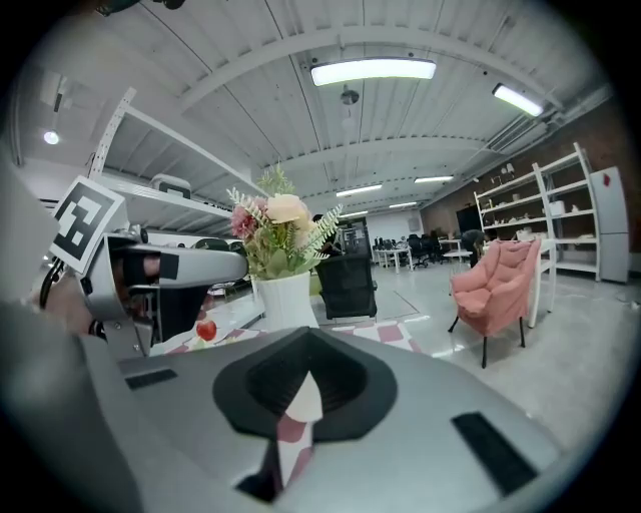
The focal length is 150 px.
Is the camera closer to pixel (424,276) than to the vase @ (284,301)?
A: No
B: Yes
A
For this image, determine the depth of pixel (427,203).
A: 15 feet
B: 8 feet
A
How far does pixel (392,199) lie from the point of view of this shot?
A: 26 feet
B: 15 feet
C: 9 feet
B
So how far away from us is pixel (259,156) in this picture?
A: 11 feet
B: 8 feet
B
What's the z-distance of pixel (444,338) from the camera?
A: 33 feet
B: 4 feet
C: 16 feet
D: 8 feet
B
